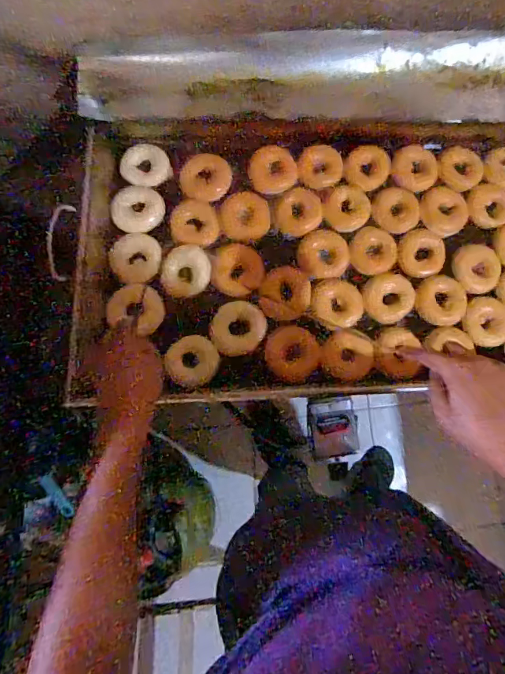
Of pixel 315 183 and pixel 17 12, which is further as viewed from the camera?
pixel 315 183

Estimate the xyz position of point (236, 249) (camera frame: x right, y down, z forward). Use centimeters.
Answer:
(-2.9, -16.9, 82.0)

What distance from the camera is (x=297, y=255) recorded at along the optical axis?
2.677ft

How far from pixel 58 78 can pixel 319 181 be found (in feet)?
1.552

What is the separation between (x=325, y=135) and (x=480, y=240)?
1.206ft

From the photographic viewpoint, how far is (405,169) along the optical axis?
31.24 inches

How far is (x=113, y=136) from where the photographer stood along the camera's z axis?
76.8cm

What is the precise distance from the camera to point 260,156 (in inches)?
31.64

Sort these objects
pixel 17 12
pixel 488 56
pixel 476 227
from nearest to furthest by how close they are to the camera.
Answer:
pixel 17 12, pixel 488 56, pixel 476 227

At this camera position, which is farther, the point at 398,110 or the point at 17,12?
the point at 398,110

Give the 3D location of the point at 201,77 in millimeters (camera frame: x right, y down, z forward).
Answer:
(-92, -465, 733)

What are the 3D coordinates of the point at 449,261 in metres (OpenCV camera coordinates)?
(0.380, -0.146, 0.803)

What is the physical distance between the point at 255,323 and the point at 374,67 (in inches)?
20.01

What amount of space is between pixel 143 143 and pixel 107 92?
101 mm

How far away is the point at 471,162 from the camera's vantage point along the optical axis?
78.6cm

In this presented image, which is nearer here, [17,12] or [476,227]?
[17,12]

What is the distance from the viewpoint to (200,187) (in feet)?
2.688

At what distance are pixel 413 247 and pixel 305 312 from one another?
0.247 m

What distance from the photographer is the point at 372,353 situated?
31.33 inches

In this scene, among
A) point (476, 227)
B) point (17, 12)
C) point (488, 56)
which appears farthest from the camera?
point (476, 227)

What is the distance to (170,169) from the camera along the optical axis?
2.709 ft

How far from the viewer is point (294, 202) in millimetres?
816

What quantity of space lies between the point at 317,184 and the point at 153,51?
370 mm
